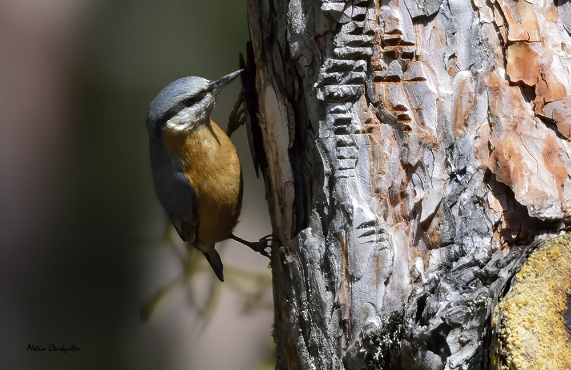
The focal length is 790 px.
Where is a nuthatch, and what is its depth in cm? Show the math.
Location: (196, 166)
Edge pixels: (177, 80), (222, 280)
Apparent size = √((222 - 177)² + (280 - 80)²) = 205 px
Actual size ≈ 10.8 cm
Distance = focal length × actual size / apparent size = 790 × 10.8 / 205 = 41.6 cm
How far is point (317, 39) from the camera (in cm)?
30.6
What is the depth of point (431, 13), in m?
0.298
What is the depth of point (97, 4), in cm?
50.3
